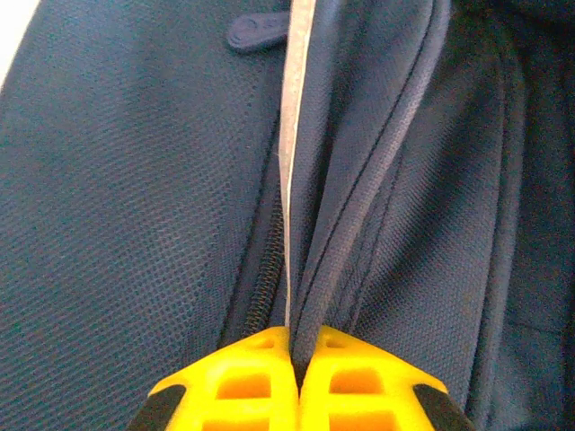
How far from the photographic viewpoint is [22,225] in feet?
0.377

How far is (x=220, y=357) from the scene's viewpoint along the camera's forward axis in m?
0.073

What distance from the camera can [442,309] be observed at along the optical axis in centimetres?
12.6

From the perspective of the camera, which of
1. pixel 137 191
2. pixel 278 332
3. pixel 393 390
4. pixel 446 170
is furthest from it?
pixel 446 170

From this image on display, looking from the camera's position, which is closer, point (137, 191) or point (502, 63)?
point (137, 191)

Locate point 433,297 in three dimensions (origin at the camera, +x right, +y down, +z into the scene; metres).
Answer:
(0.051, 0.030, 0.128)

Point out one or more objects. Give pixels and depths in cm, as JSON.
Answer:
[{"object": "bag", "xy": [118, 225], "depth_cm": 10.9}]

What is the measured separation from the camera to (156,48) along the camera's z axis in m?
0.133

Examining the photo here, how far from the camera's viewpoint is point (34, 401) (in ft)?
0.338

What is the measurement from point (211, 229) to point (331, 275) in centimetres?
4.5

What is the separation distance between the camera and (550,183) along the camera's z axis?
0.166 metres

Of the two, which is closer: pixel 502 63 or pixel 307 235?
pixel 307 235

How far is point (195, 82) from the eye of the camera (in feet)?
0.432

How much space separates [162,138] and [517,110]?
15.8 centimetres

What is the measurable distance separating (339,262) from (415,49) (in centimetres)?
5.4

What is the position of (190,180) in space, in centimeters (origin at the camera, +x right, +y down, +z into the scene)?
(-3.2, -1.1, 11.3)

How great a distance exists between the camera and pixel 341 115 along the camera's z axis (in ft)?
0.333

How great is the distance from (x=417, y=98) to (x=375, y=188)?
0.024m
